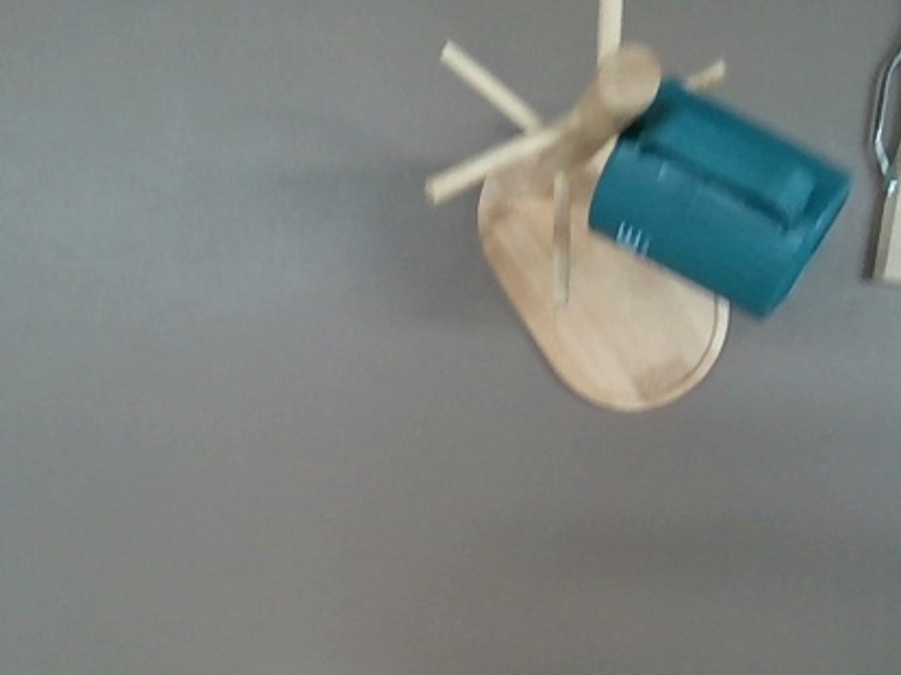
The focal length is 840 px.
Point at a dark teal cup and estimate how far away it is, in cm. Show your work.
Pixel: (715, 198)
Opposite edges: (614, 145), (814, 250)
Span in the image = sqrt((814 - 614)^2 + (250 - 145)^2) = 226 px
Physical span: about 9.8 cm
Depth = focal length * physical span / span in the image = 840 * 9.8 / 226 = 36.4 cm
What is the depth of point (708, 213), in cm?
36.3
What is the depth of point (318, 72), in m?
0.591
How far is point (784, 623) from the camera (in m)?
0.669
